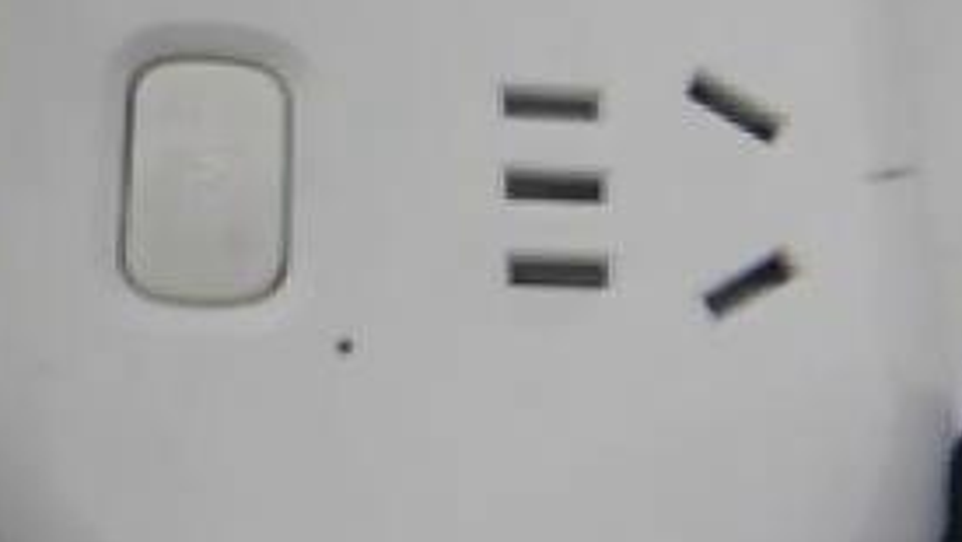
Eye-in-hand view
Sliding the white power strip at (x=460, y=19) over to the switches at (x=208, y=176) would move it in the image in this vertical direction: down.
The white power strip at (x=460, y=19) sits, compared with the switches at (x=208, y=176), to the right in the photo.
